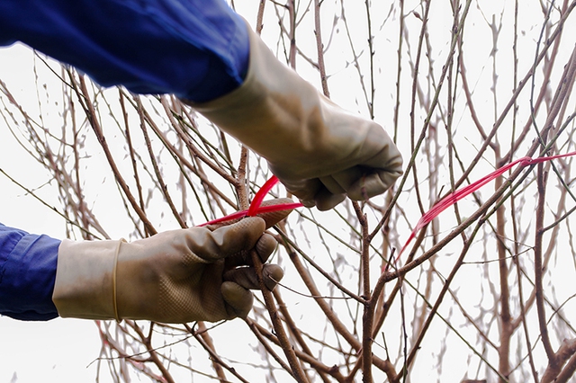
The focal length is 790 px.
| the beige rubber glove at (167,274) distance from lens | 0.801m. |
